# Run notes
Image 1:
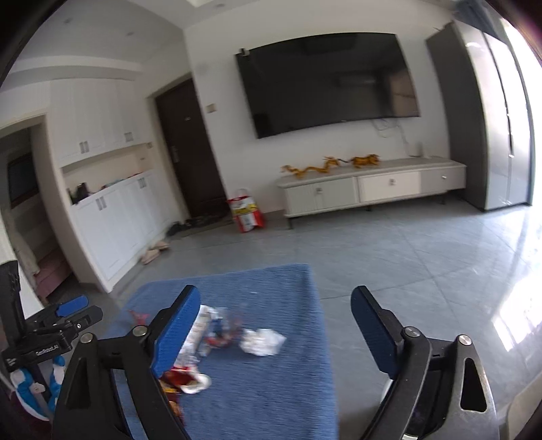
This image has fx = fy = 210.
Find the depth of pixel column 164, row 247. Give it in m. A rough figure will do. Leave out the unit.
2.1
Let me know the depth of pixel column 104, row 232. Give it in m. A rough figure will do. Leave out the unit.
1.6
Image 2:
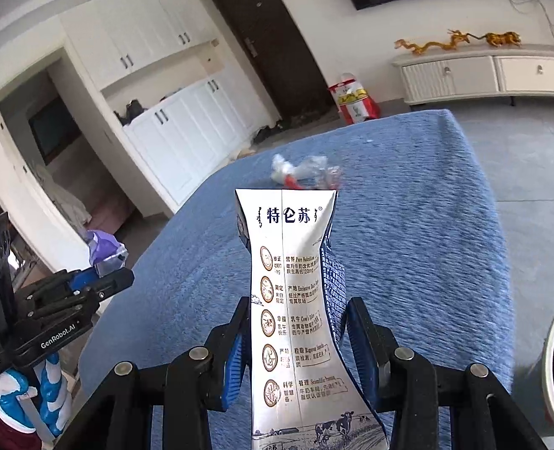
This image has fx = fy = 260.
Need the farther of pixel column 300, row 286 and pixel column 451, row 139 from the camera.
pixel column 451, row 139
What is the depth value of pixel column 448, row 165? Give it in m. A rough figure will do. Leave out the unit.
0.2
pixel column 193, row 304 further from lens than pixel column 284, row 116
no
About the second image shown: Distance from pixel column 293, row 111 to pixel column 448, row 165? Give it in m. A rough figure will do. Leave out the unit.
2.8
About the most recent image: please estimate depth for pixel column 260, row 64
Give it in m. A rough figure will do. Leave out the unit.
2.5
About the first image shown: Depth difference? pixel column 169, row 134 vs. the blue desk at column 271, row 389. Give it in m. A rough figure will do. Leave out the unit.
2.2
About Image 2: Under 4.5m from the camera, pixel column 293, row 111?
yes
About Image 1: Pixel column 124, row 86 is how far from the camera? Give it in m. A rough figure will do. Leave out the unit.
1.7
